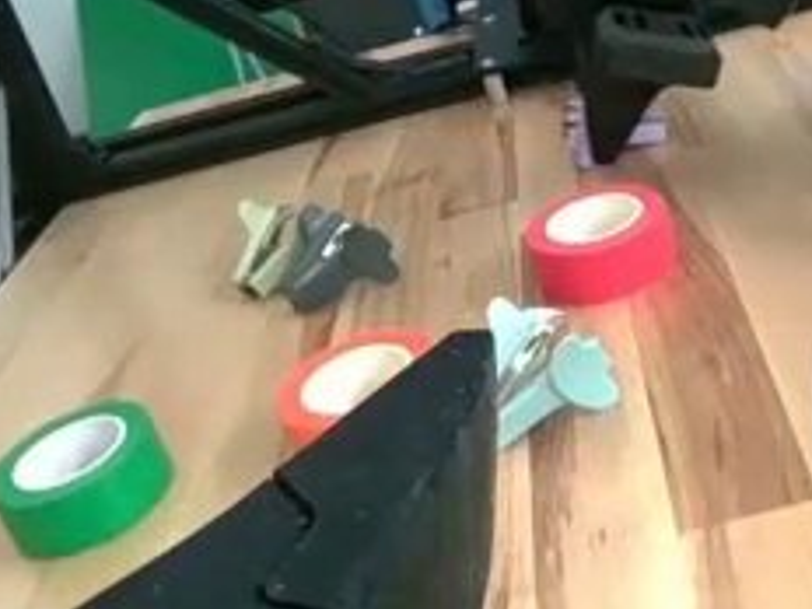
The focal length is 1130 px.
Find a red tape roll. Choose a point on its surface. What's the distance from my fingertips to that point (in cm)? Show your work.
Where the fingertips would meet: pixel (677, 371), depth ≈ 10.9 cm
Red tape roll: pixel (603, 232), depth ≈ 49.0 cm
Forward = object depth − fingertip depth = 49.0 − 10.9 = 38.1 cm
Right of the fingertips ≈ 0.5 cm
Down from the fingertips ≈ 0.4 cm
Straight-line distance = √(forward² + right² + down²) = √(38.1² + 0.5² + 0.4²) = 38.1 cm
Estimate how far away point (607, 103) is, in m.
0.55
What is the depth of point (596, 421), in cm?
40.0
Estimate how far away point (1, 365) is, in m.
0.57
